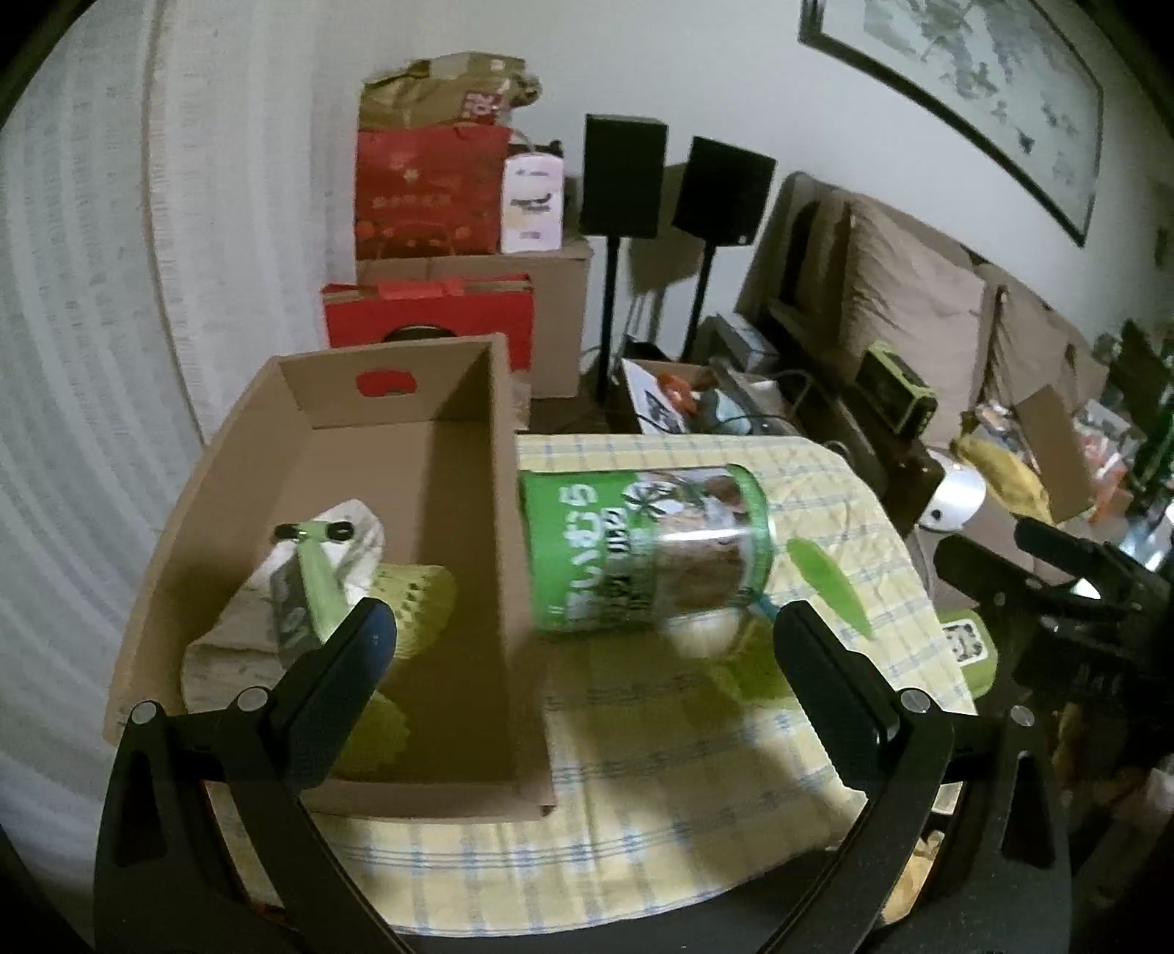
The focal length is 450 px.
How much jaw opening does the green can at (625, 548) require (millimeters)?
~86 mm
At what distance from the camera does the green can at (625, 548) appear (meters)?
~0.232 m
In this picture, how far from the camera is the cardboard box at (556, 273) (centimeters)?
~64.0 cm
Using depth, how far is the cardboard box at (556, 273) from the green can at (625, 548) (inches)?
~21.1 in
